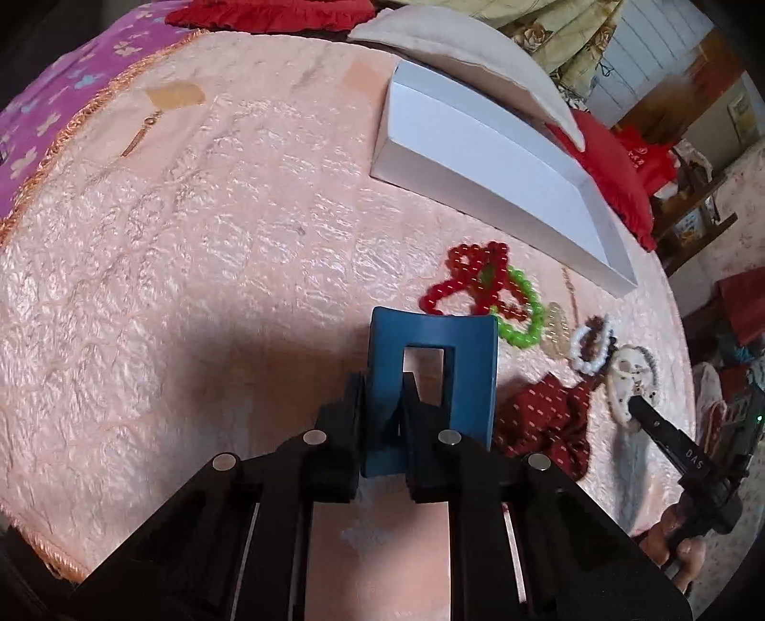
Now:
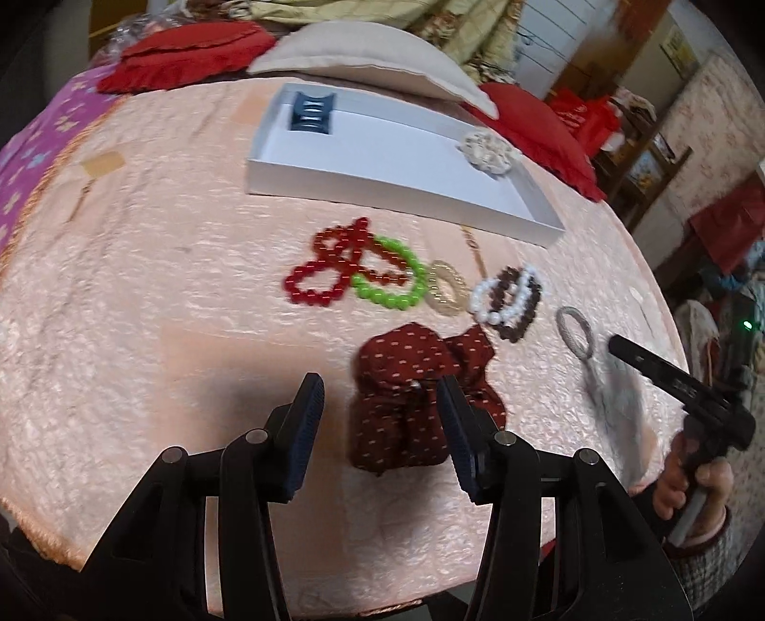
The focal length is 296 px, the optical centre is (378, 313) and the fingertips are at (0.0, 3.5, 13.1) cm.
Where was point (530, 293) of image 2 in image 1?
[608, 345]
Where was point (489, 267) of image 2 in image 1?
[580, 312]
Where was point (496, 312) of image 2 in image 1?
[588, 361]
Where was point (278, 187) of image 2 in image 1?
[410, 180]
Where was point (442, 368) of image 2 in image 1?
[558, 418]
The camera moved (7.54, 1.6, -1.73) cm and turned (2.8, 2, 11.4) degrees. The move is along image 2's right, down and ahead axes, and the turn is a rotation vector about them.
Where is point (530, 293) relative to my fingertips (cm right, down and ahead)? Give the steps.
Same point in image 1: (608, 345)
Lens distortion: too large to triangulate
Estimated depth ≈ 23.4 cm
Right of the camera ≈ 13.3 cm
Down from the camera ≈ -1.7 cm
From the fingertips = (right, down, depth) − fingertips = (13.3, -1.7, 23.4) − (0.0, 3.5, 13.1) = (13.3, -5.2, 10.3) cm
If I closed now, would that point be between the fingertips? no
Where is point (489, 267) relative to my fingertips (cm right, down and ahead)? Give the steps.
Same point in image 1: (580, 312)
Lens distortion: too large to triangulate
Estimated depth ≈ 24.9 cm
Right of the camera ≈ 9.9 cm
Down from the camera ≈ -4.1 cm
From the fingertips = (right, down, depth) − fingertips = (9.9, -4.1, 24.9) − (0.0, 3.5, 13.1) = (9.9, -7.6, 11.8) cm
If I closed now, would that point be between the fingertips? no
